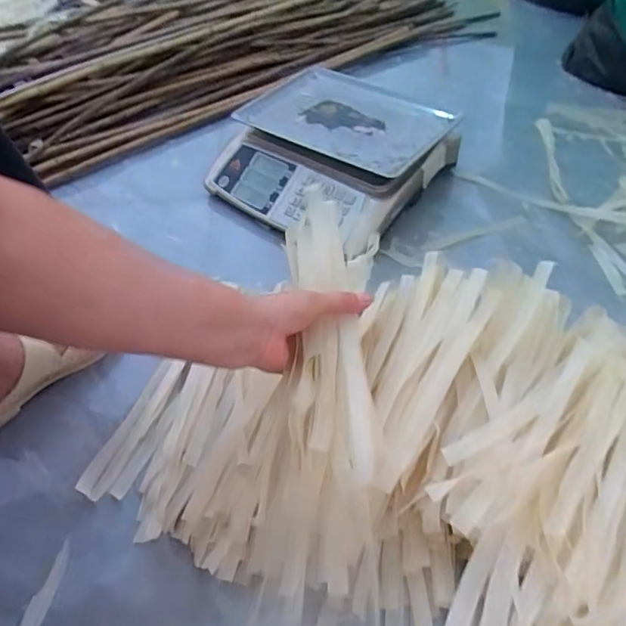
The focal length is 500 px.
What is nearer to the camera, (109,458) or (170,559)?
(170,559)

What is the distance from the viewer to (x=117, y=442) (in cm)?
58.6

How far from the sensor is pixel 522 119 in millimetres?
1125

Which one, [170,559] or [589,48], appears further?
[589,48]

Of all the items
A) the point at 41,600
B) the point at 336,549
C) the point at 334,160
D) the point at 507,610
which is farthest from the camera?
the point at 334,160

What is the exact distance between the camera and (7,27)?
1.21 m

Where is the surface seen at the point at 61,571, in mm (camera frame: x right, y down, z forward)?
(-250, 258, 500)

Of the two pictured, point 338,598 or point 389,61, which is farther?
point 389,61

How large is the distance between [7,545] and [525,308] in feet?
2.02

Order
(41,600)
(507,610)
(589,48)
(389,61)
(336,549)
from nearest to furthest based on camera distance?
(507,610) → (336,549) → (41,600) → (589,48) → (389,61)

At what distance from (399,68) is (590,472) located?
1.18 metres

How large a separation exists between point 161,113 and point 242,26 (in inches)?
13.58

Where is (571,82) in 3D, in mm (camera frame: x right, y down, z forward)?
(581, -518, 1127)

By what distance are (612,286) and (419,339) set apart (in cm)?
38.0

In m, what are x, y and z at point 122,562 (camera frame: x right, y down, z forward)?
(-0.195, 0.255, 0.512)

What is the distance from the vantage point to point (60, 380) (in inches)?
25.62

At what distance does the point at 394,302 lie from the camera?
2.047 ft

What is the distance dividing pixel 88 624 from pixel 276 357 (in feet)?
1.03

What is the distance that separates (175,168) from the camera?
1014 mm

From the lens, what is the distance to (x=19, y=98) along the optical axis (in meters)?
1.08

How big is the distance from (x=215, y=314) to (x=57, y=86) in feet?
3.24

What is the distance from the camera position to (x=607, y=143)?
39.05 inches

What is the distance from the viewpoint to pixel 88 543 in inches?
20.59
